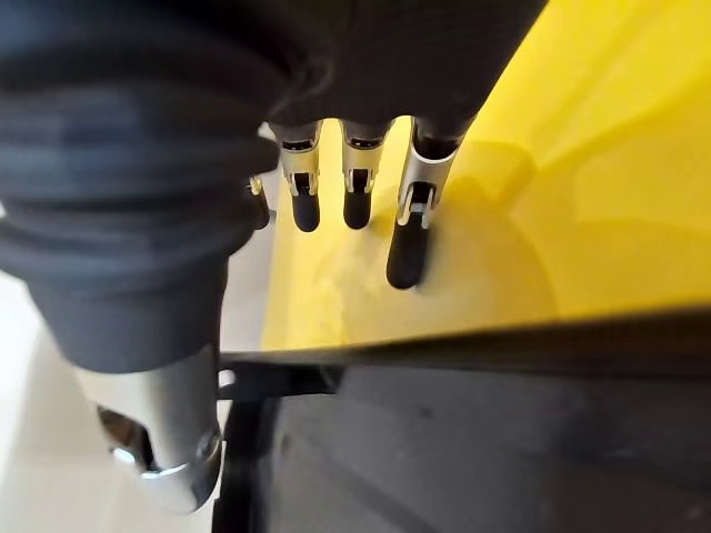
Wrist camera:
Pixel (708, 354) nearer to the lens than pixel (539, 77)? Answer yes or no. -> yes
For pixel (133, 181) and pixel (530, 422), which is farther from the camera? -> Pixel (530, 422), I'd say.
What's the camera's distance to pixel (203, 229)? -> That's 6.0 centimetres.
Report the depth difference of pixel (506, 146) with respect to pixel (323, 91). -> Pixel (506, 146) is 4.2 centimetres farther back.
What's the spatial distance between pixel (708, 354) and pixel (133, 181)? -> Somewhere around 9.9 centimetres.
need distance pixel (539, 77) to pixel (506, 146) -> They're about 2.0 centimetres apart.
